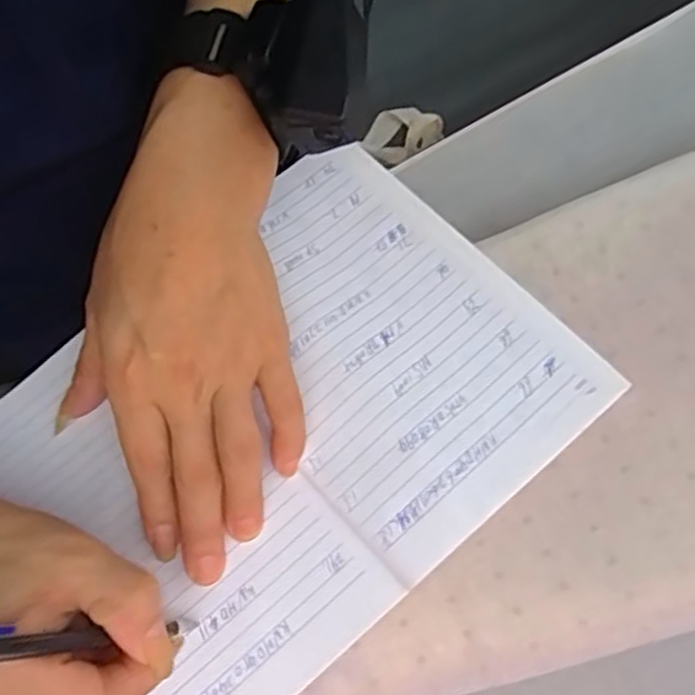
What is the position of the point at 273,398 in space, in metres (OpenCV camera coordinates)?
(-0.034, 0.023, 0.327)

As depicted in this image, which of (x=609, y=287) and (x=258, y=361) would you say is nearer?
(x=258, y=361)

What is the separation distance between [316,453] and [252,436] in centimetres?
4.1

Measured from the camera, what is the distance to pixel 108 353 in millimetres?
313

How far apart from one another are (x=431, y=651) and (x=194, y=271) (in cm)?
20.1

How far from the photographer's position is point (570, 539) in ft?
1.136

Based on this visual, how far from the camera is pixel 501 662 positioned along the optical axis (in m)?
0.342

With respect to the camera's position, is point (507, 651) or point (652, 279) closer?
point (507, 651)

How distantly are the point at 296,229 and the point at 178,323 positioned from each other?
113 millimetres

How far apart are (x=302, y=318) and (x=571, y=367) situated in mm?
134

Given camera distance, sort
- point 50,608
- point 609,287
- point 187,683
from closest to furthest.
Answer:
point 50,608, point 187,683, point 609,287

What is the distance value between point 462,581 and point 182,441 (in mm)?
144

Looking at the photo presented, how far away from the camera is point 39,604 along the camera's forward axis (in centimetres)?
27.2

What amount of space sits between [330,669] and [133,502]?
0.398 feet

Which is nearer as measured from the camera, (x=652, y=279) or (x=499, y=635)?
(x=499, y=635)

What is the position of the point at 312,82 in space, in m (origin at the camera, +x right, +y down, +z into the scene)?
(-0.013, -0.097, 0.273)

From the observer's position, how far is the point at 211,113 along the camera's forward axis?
0.983 feet

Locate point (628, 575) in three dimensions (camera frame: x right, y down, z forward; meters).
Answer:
(0.128, 0.105, 0.342)

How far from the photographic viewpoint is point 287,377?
330 millimetres

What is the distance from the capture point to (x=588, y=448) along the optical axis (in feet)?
1.176

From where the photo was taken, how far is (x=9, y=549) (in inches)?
10.99

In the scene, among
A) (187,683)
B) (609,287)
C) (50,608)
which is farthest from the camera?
(609,287)

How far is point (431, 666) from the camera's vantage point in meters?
0.334
